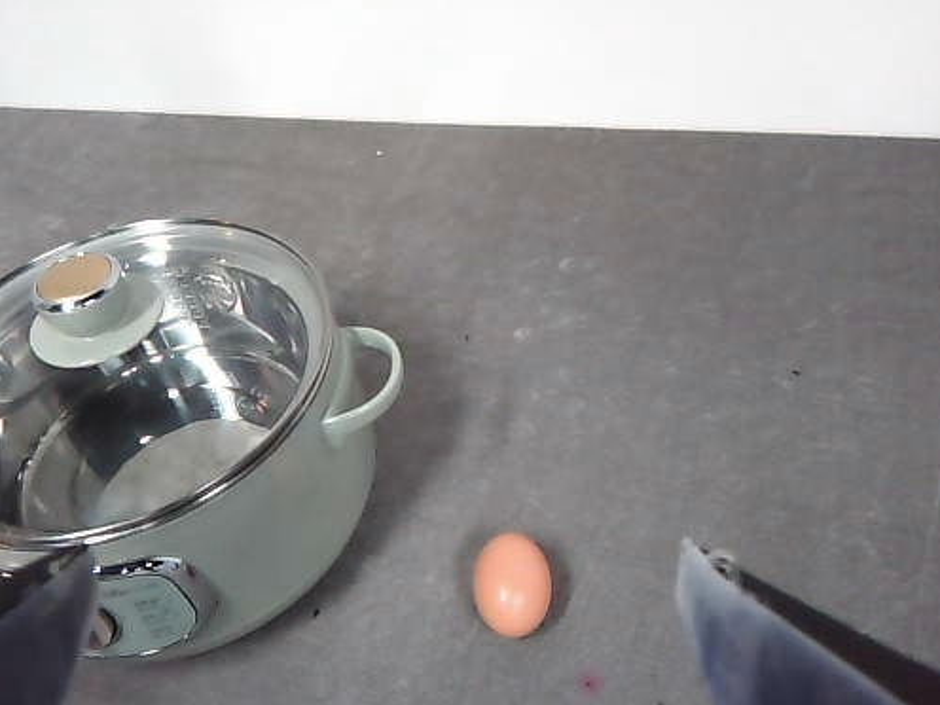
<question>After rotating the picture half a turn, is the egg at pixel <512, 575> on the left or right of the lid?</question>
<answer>left</answer>
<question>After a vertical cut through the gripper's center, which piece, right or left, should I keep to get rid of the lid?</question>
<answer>right</answer>
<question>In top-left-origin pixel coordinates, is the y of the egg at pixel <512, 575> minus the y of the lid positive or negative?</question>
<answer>positive</answer>
